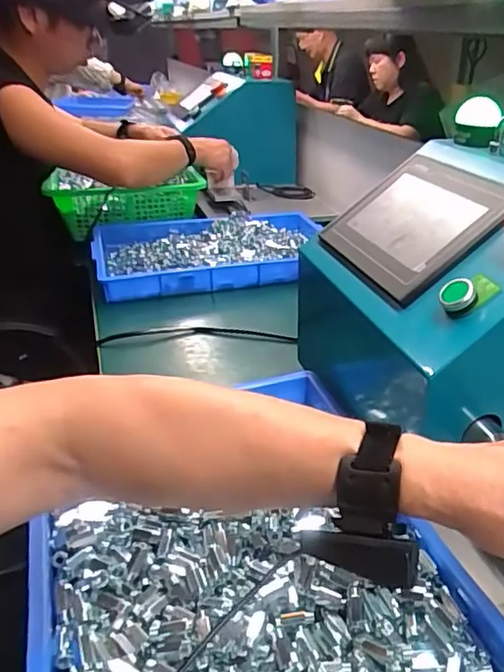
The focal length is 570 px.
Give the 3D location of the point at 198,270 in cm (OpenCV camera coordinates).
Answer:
(-8.1, -10.7, 95.1)

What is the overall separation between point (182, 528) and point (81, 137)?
79.4 centimetres

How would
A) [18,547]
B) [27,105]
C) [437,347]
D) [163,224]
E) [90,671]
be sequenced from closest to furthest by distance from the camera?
[90,671]
[437,347]
[27,105]
[163,224]
[18,547]

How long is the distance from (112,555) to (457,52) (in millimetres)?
2218

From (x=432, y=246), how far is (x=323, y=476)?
26.0 centimetres

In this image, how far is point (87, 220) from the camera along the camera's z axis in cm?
117.6

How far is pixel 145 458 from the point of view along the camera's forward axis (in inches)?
13.38

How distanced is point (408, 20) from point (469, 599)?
782 millimetres

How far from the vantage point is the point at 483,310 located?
41.6cm

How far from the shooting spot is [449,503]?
30.0cm

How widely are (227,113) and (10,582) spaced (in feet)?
4.018

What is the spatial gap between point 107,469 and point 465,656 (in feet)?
0.847

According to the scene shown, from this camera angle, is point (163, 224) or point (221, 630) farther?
point (163, 224)

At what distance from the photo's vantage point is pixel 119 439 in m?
0.338

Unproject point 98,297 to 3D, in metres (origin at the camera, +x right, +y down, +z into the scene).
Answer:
(-0.235, -0.061, 0.949)

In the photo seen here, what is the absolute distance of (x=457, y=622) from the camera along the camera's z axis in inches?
14.56

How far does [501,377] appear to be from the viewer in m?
0.490

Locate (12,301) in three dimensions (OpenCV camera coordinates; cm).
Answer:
(-49.6, -7.4, 130.9)

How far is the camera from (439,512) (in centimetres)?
30.5

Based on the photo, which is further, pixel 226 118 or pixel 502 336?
pixel 226 118

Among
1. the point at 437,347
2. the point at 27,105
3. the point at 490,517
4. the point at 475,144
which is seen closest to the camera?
the point at 490,517

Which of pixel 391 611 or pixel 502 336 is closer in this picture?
pixel 391 611

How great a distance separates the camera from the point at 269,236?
1140mm
